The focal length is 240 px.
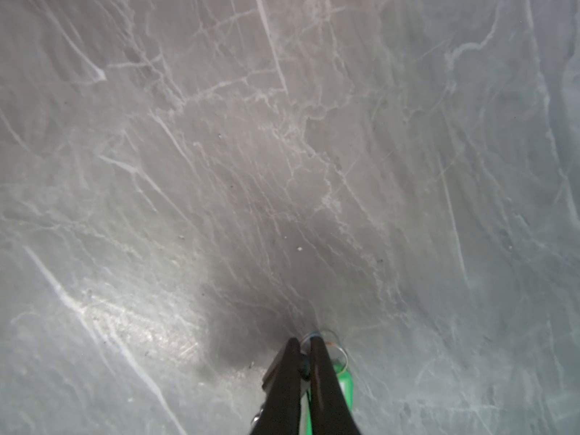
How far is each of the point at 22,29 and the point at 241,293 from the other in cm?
12.2

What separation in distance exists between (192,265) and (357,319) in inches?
3.10

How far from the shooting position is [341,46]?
10.6 cm

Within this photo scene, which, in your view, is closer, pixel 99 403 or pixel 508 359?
pixel 99 403

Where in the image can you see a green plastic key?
(345, 380)

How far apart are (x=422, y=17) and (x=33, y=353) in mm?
212

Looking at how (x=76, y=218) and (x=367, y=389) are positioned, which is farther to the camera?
(x=367, y=389)

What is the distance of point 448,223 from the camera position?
11.9 cm

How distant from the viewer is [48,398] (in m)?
0.10

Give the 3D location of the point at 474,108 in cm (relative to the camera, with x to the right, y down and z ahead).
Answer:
(9.4, -5.2, 11.6)

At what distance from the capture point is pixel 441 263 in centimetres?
12.1

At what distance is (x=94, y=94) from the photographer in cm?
9.6

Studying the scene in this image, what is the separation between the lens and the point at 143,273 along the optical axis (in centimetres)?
10.4

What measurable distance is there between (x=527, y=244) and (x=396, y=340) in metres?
0.09

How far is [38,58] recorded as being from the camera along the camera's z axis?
9.3cm

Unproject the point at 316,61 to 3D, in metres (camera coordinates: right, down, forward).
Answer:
(0.012, -0.065, 0.105)

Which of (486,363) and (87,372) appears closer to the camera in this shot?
(87,372)

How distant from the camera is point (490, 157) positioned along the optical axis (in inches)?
4.71
